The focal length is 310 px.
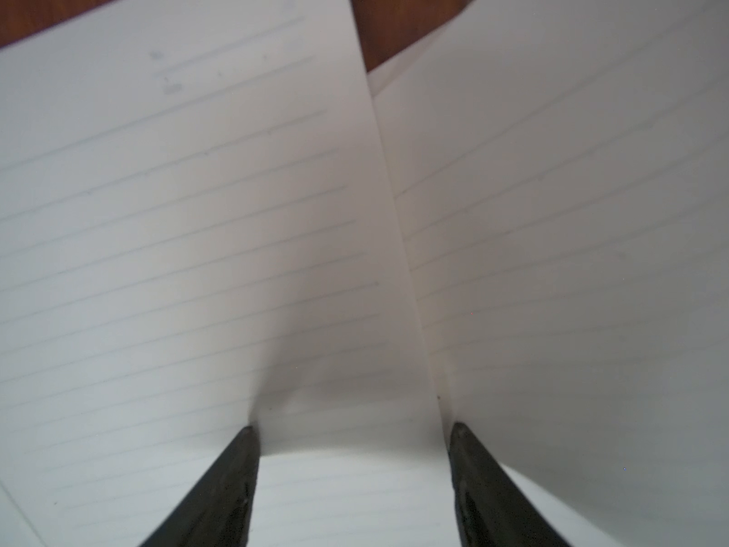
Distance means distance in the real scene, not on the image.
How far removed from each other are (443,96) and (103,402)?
0.417ft

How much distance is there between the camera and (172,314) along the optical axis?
0.09 m

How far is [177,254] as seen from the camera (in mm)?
81

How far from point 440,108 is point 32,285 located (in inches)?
4.60

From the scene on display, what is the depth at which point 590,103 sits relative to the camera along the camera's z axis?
71mm

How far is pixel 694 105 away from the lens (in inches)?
2.79

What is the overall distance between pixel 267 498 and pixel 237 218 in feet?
0.30

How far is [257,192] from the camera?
7.7 cm

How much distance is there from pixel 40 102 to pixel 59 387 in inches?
2.97

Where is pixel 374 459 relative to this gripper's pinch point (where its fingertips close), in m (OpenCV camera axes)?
(0.004, 0.008, 0.006)

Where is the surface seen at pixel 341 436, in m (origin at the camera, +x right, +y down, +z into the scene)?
(-0.008, 0.049, 0.099)

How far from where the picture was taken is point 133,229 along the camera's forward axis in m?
0.08

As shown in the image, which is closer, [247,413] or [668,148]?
[668,148]

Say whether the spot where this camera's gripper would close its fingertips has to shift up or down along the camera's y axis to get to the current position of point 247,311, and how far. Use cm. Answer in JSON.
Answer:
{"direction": "up", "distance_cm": 4.0}

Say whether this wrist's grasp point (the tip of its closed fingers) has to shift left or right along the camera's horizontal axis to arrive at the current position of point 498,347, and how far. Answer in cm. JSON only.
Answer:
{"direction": "right", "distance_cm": 4.0}

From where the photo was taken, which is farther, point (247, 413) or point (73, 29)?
point (247, 413)

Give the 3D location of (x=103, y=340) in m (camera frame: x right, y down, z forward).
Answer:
(-0.076, 0.018, 0.088)

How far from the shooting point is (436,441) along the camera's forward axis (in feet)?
0.33

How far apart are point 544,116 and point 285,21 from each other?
6.2 centimetres

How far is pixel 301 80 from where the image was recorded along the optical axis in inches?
2.76

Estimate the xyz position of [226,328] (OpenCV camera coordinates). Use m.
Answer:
(-0.040, 0.015, 0.088)

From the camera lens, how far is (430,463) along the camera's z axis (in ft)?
0.34

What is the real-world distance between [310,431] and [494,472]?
0.178ft

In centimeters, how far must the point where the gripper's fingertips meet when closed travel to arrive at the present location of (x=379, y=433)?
0.7
